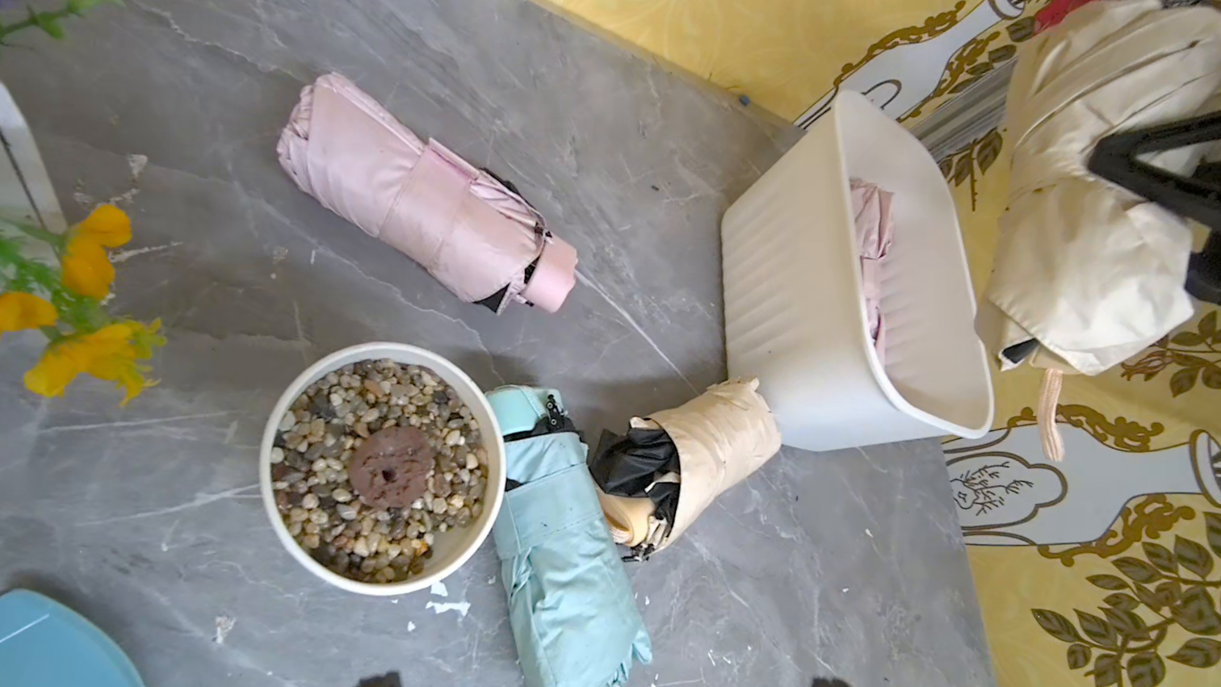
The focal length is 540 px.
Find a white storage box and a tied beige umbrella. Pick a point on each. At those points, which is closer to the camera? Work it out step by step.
White storage box: at (842, 399), depth ≈ 36.6 cm
Tied beige umbrella: at (1133, 65), depth ≈ 25.3 cm
Comparison: 25.3 < 36.6
Closer: tied beige umbrella
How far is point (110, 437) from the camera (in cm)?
23.3
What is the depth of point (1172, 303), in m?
0.224
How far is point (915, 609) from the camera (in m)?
0.525
